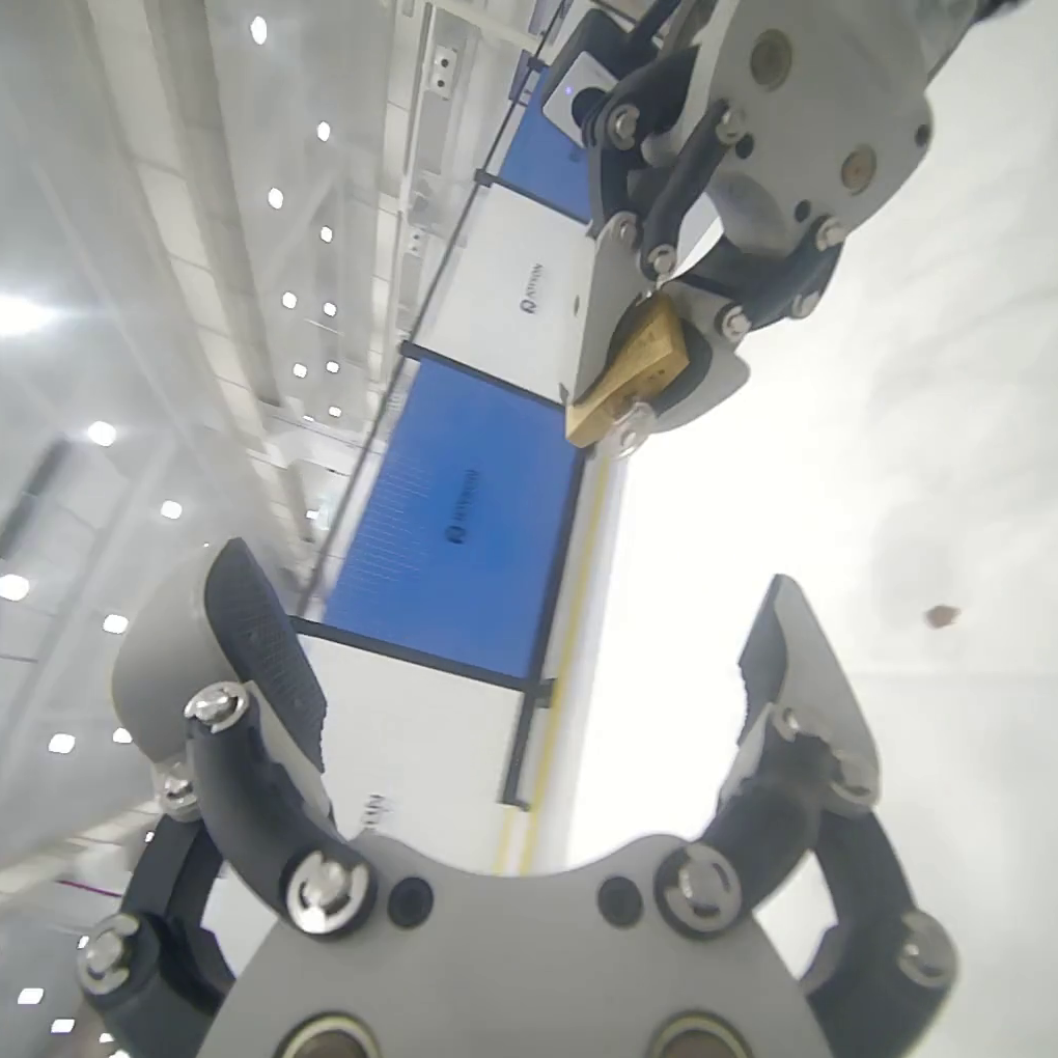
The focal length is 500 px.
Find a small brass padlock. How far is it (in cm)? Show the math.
Position in the image: (632, 368)
Edge pixels: (583, 447), (678, 314)
Apparent span = √((678 - 583)² + (447 - 314)²) = 163 px
Physical span ≈ 4.8 cm
Depth = focal length × physical span / apparent span = 500 × 4.8 / 163 = 14.7 cm
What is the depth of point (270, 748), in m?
0.08
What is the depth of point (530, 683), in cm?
224.8
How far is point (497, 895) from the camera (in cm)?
5.9
